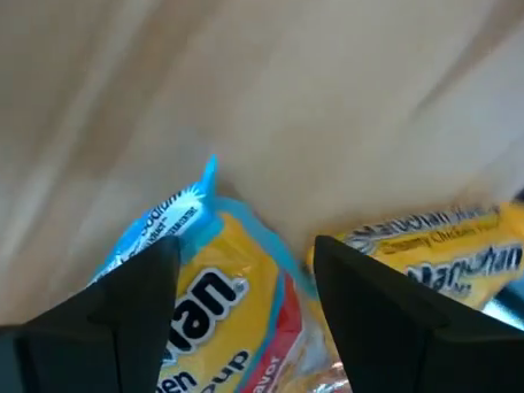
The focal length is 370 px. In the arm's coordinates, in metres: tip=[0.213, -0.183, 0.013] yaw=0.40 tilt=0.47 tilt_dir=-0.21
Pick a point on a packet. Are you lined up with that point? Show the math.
Packet: pixel (241, 334)
Spot straight below the gripper: (251, 254)
Gap right in the picture ≈ -0.007 m
Gap up in the picture ≈ -0.022 m
Picture right, in the arm's axes = (cos(yaw), sin(yaw)) = (cos(0.40), sin(0.40)) = (0.921, 0.389)
Picture up, in the arm's axes = (-sin(yaw), cos(yaw)) = (-0.389, 0.921)
Move = gap right × picture right + gap up × picture up = -0.007 × (0.921, 0.389) + (-0.022) × (-0.389, 0.921) = (0.002, -0.023) m
New position = tip + move = (0.213, -0.183) + (0.002, -0.023) = (0.215, -0.206) m
Length of the move = √(0.002² + (-0.023)²) = 0.023 m
Lined up (within 0.02 m)? 0.023 ≥ 0.02, so no
